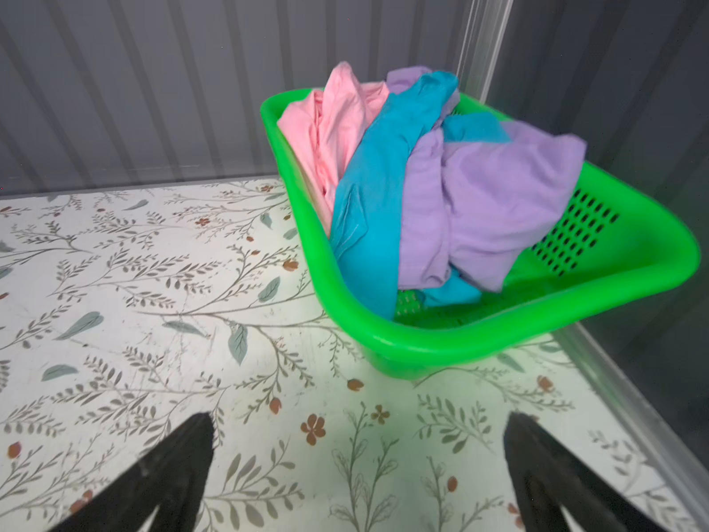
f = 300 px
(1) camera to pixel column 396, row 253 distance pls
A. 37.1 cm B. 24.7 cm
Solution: B
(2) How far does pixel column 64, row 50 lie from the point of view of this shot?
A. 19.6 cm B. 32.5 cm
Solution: B
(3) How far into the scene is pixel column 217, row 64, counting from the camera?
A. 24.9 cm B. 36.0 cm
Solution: B
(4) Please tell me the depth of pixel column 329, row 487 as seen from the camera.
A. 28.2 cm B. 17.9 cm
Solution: B
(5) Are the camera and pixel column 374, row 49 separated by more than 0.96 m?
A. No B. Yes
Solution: A
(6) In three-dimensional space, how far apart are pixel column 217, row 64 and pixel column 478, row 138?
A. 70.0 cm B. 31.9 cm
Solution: B
